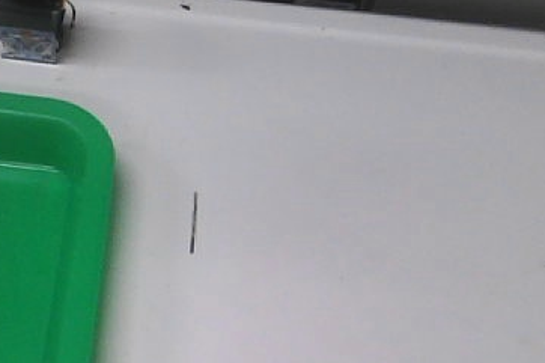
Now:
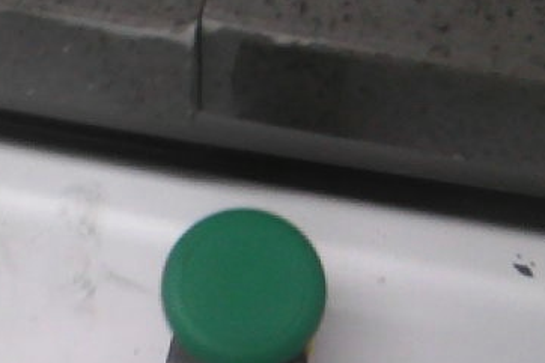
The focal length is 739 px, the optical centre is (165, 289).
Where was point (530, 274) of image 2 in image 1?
[189, 8]
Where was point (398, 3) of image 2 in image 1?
out of view
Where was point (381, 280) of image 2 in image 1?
[113, 14]
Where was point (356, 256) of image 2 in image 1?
[99, 5]
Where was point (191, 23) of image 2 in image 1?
out of view
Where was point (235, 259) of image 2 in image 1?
out of view
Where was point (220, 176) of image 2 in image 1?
out of view
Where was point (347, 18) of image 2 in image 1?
out of view
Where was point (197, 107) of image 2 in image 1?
out of view
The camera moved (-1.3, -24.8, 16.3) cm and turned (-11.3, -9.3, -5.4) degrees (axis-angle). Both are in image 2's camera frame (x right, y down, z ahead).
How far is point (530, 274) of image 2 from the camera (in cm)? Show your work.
Same point in image 1: (189, 8)
Lens distortion: small
With the camera's turn undone = (189, 8) rotated by (11.3, 9.3, 5.4) degrees = (358, -174)
Parallax in y = -174 - 274 = -448 px
Pixels from centre = -174 - 289 = -463 px
Depth = (focal length · move down - pixels from centre · move ahead) / parallax = (739 · (-24.8) - (-463) · 16.3) / (-448) = (-18327.2 - (-7546.9)) / (-448) = -10780.3 / (-448) = 24.1 cm
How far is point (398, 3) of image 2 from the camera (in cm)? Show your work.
Same point in image 1: out of view, so can't triangulate
Depth ≈ 16.7 cm
